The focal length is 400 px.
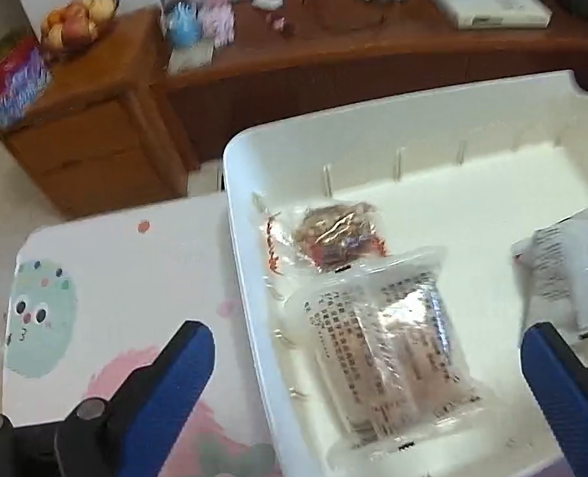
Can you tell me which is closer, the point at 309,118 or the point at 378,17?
the point at 309,118

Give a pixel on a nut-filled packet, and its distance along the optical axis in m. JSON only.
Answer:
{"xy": [334, 231], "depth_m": 0.283}

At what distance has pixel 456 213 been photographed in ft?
1.002

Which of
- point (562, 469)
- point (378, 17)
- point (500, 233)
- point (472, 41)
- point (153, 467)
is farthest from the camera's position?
point (378, 17)

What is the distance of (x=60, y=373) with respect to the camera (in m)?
0.290

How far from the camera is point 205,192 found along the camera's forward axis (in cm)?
123.4

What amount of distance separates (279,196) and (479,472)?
23.7 cm

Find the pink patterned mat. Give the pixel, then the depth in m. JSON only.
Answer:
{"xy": [196, 436], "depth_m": 0.253}

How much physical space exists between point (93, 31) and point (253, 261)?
3.322 ft

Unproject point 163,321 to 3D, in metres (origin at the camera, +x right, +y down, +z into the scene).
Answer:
(-0.104, 0.065, 0.301)

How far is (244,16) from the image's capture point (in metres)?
1.087

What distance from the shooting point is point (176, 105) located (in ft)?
3.506

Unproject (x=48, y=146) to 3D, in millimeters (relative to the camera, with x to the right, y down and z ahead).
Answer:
(-686, -235, 937)

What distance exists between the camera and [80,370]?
0.949 feet

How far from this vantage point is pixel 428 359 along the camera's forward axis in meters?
0.207

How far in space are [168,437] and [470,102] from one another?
291 millimetres

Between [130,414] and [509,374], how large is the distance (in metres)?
0.244

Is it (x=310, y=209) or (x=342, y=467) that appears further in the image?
(x=310, y=209)

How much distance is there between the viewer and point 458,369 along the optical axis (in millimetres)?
207
